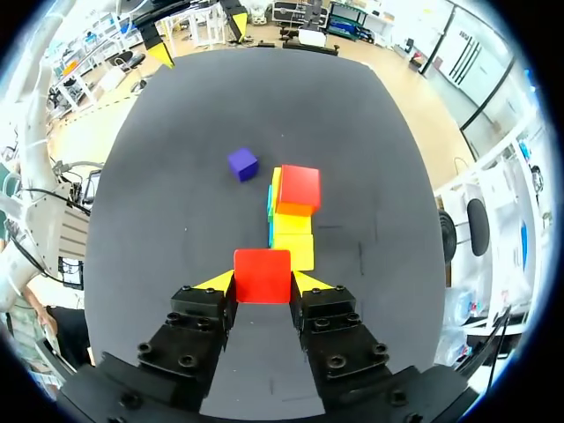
How far does the yellow cube at (x=286, y=224) lie from the point of view of this shot?

Maybe 15.2 cm.

Could you estimate how far the purple cube at (x=243, y=163) is from the camera?

It's 23.8 cm away.

Determine the physical width of the purple cube at (x=243, y=163).

Roughly 3.5 cm.

